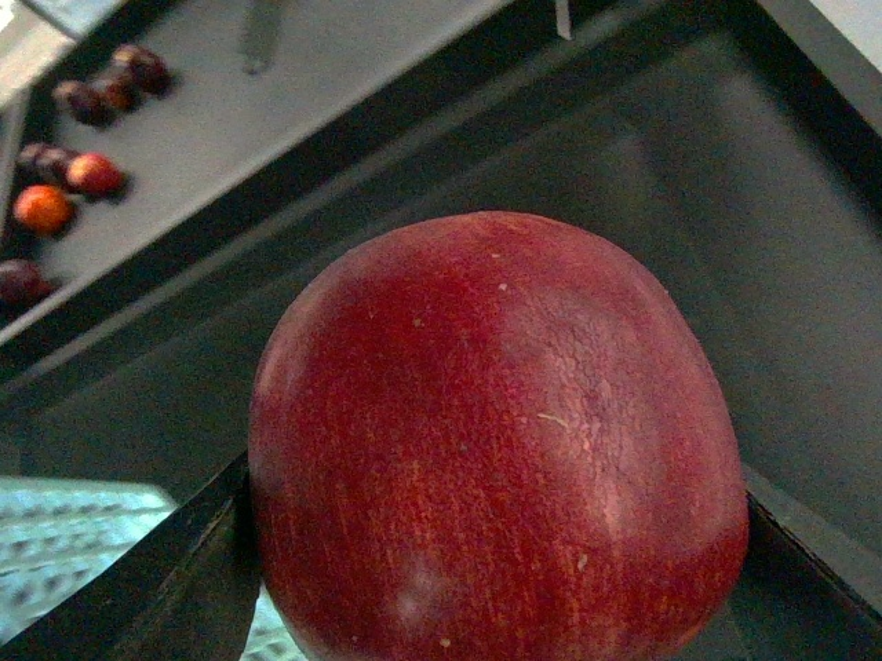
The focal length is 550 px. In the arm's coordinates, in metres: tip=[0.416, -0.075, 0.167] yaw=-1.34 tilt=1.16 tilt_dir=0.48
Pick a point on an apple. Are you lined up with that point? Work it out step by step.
Apple: pixel (496, 428)
Going straight down, the gripper lands at: (484, 460)
Error right in the image: about 0.018 m
Error up in the image: about -0.010 m (measured in the arm's xy plane; from this camera angle, the point appears above the landing spot)
Image right, in the arm's axes = (cos(yaw), sin(yaw)) = (cos(-1.34), sin(-1.34)) = (0.229, -0.973)
Image up, in the arm's axes = (-sin(yaw), cos(yaw)) = (0.973, 0.229)
Move = error right * image right + error up * image up = 0.018 * (0.229, -0.973) + (-0.010) * (0.973, 0.229) = (-0.006, -0.020) m
Target = tip + move = (0.416, -0.075) + (-0.006, -0.020) = (0.410, -0.095) m
Distance to move = sqrt((-0.006)^2 + (-0.020)^2) = 0.021 m
Lined up (within 0.02 m)? 0.021 >= 0.02, so no
